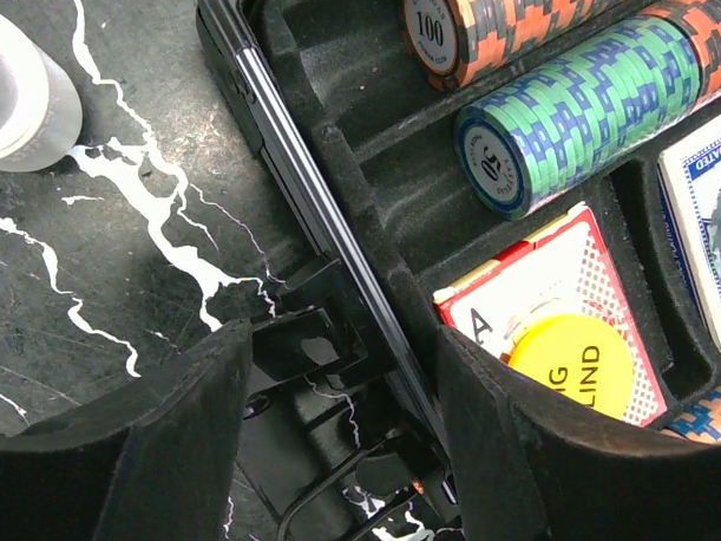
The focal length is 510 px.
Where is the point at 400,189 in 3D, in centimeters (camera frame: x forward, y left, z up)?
(17.7, -1.4, 2.8)

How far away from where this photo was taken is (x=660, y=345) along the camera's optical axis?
0.221 m

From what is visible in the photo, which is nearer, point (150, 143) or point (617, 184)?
point (150, 143)

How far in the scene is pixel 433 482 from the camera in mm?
158

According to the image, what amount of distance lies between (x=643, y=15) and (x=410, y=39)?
0.246 ft

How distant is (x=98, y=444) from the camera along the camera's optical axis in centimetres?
5.9

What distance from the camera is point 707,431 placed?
0.198m

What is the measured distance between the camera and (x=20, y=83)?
0.340ft

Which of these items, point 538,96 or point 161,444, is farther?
point 538,96

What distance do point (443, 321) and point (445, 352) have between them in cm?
4.5

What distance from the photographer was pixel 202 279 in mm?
170

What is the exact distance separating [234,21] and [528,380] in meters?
0.101

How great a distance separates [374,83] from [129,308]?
0.109 metres

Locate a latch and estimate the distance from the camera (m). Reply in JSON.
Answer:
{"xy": [313, 340], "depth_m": 0.144}

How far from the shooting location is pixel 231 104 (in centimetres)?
15.4

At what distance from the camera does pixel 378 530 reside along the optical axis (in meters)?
0.200

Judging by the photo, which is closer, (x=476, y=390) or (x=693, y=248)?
(x=476, y=390)

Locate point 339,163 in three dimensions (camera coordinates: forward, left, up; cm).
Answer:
(13.6, 0.6, 2.8)
